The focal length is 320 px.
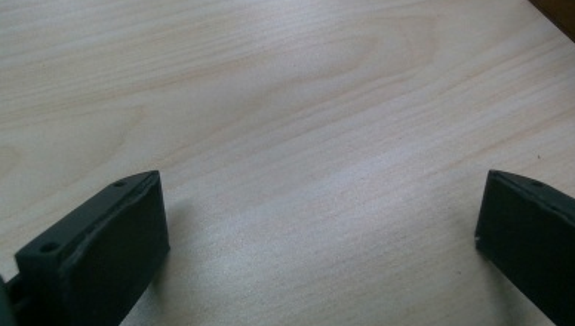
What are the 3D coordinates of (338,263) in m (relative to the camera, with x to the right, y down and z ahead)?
(0.015, 0.030, 0.097)

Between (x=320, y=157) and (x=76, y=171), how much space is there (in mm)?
85

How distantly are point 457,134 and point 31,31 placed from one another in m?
0.18

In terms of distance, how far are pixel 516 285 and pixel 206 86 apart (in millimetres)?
117

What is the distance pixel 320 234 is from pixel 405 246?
1.03 inches

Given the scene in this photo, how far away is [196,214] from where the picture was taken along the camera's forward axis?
0.10m

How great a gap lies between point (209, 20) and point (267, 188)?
0.09 metres

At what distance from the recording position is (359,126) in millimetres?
119

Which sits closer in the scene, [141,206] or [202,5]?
[141,206]

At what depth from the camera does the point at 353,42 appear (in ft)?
0.45

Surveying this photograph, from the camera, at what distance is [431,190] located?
0.11 metres

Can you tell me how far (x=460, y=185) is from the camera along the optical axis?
10.8cm

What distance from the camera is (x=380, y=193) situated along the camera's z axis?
10.7 cm

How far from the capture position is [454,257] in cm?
9.7

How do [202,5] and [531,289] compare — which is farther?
[202,5]

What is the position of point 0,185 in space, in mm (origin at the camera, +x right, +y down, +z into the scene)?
(-97, 8, 109)

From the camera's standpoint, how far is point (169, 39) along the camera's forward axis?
139mm

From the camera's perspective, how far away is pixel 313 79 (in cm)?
12.9

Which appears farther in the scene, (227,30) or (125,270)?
(227,30)

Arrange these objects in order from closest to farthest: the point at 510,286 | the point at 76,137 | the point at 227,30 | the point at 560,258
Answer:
the point at 560,258 → the point at 510,286 → the point at 76,137 → the point at 227,30

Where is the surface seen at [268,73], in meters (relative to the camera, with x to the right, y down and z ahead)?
(-0.007, -0.036, 0.130)

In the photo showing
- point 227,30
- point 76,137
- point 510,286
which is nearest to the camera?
point 510,286

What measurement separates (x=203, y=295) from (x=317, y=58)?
98mm
